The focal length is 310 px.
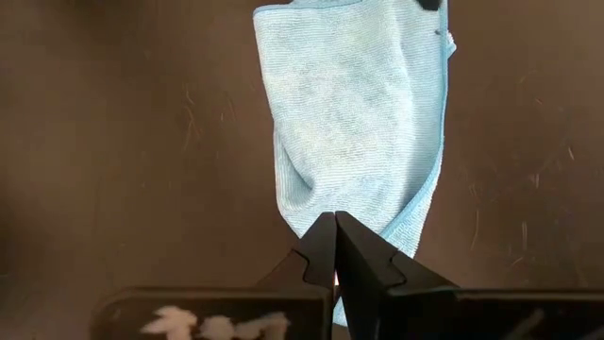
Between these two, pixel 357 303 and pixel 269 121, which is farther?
pixel 269 121

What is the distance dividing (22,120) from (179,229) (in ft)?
0.549

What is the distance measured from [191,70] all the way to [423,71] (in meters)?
0.195

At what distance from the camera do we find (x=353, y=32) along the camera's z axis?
0.816 ft

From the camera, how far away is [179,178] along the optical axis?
0.825ft

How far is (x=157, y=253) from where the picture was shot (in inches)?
9.71

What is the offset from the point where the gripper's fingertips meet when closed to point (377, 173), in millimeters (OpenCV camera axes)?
(46, -18, 128)

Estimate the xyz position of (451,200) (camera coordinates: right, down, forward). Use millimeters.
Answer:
(119, 23, 246)

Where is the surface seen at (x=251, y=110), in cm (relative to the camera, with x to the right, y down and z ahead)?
(-4.3, -5.1, 25.5)

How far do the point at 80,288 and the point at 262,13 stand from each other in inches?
10.64

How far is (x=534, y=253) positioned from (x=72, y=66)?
0.416 meters

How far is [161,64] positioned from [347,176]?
18.4 centimetres

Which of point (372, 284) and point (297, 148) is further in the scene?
point (297, 148)

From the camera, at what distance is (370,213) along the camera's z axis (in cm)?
23.5

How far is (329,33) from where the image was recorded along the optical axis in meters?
0.250

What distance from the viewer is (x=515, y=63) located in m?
0.255

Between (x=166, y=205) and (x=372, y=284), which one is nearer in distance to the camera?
(x=372, y=284)

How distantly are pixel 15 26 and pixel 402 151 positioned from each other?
349 mm

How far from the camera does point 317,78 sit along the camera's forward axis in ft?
0.821

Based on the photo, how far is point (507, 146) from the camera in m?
0.249

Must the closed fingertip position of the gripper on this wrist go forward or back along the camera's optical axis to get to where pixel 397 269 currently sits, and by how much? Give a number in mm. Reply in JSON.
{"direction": "back", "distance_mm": 44}

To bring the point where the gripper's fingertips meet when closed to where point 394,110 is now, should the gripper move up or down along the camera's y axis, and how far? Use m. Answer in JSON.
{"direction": "up", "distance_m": 0.069}

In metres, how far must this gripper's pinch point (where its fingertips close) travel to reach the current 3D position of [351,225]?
0.017

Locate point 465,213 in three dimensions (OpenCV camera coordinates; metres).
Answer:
(0.131, 0.034, 0.245)

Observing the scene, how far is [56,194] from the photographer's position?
0.253 metres
